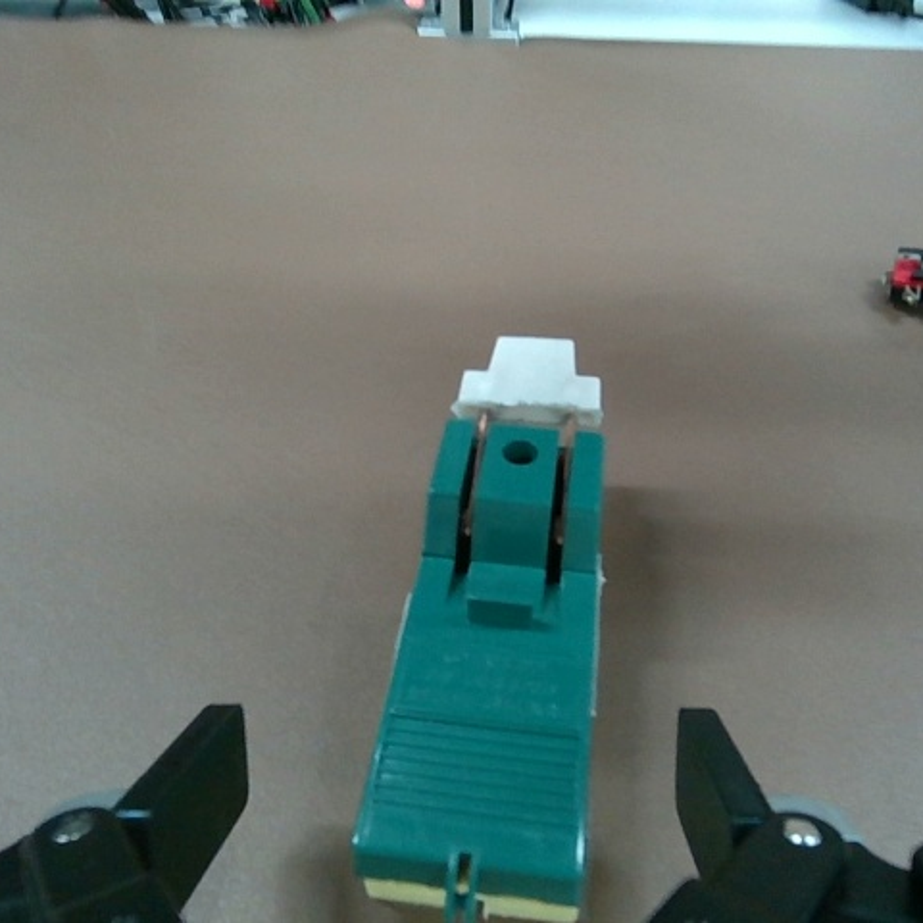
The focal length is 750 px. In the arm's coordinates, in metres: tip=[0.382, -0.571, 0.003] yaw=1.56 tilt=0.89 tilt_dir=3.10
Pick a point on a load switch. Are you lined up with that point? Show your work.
Load switch: at (485, 739)
Spot straight below the gripper: (461, 751)
Error right in the picture ≈ 0.005 m
Error up in the picture ≈ -0.006 m
Picture right, in the arm's axes = (cos(yaw), sin(yaw)) = (cos(1.56), sin(1.56)) = (0.011, 1.000)
Picture up, in the arm's axes = (-sin(yaw), cos(yaw)) = (-1.000, 0.011)
Move = error right × picture right + error up × picture up = 0.005 × (0.011, 1.000) + (-0.006) × (-1.000, 0.011) = (0.006, 0.005) m
Target = tip + move = (0.382, -0.571) + (0.006, 0.005) = (0.388, -0.566) m
Distance to move = √(0.006² + 0.005²) = 0.008 m
Lined up (within 0.02 m)? 0.008 < 0.02, so yes
